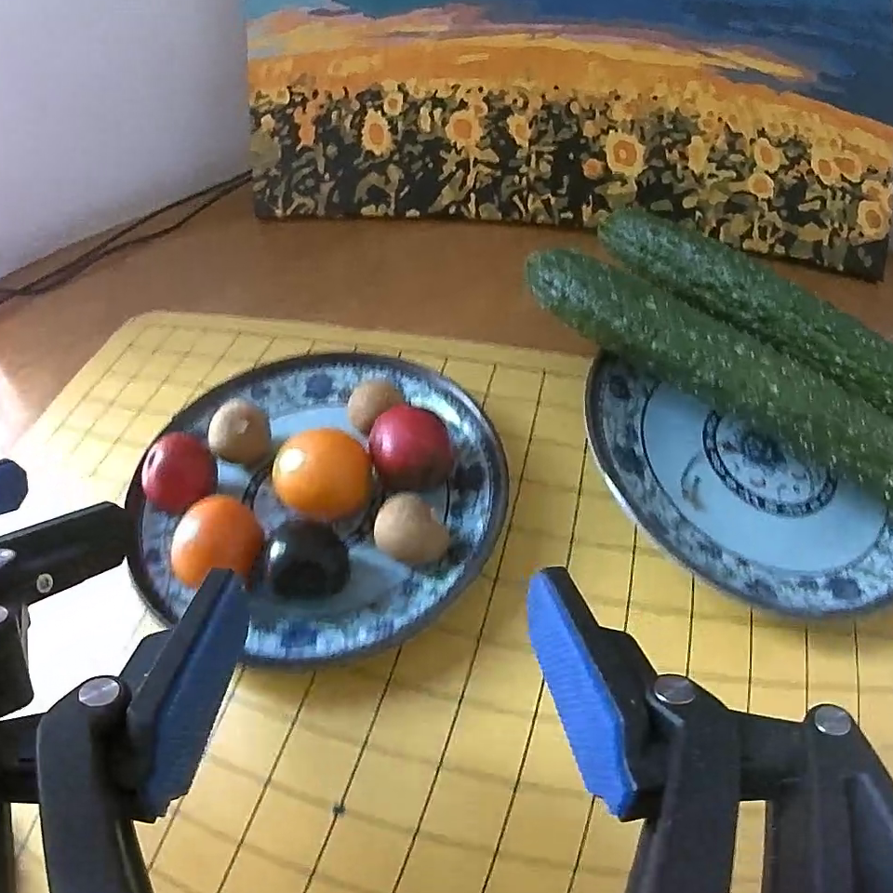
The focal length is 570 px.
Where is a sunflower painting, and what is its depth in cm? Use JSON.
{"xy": [568, 36], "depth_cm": 29.9}
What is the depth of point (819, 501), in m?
0.183
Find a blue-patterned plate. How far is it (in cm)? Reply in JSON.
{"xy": [467, 514], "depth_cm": 20.0}
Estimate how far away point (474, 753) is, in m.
0.149
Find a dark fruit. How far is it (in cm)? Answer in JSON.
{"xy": [307, 558], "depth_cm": 17.4}
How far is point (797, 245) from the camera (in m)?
0.311
